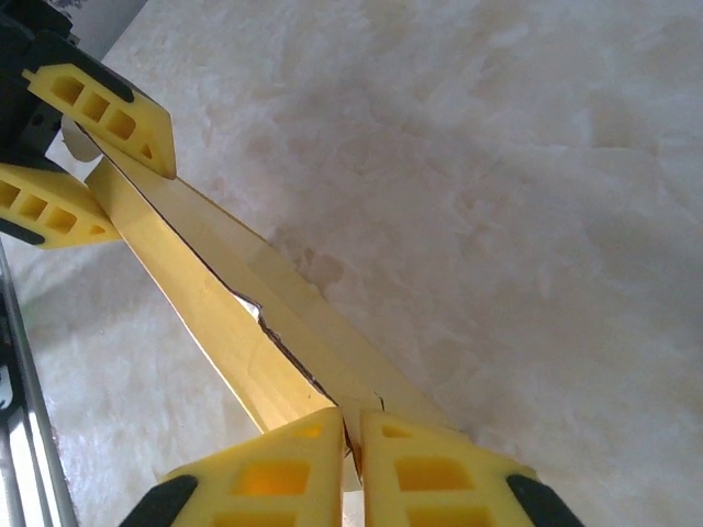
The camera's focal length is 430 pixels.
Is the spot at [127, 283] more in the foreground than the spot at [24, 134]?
No
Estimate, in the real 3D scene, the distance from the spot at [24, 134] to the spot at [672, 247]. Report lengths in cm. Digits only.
32.6
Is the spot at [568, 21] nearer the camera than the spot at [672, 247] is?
No
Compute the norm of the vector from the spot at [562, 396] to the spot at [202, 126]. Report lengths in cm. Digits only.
38.7
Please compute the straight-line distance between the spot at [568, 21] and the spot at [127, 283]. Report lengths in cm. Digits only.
40.7
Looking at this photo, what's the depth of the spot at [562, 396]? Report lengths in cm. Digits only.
21.0
